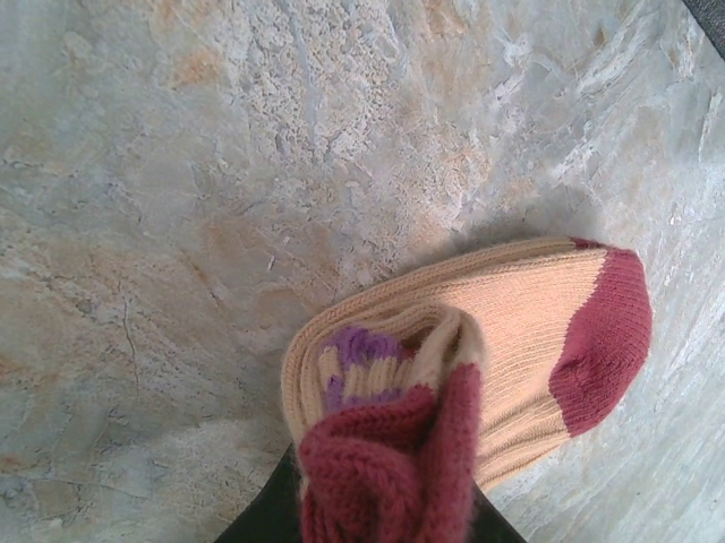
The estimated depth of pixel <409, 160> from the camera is 3.9 inches.
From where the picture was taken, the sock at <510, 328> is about 4.8 inches away.
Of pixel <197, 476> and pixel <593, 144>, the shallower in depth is pixel <197, 476>.
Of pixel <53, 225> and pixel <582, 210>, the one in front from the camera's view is pixel <53, 225>.
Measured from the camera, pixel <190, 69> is 2.8 inches away.
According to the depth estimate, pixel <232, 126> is 3.0 inches from the camera.
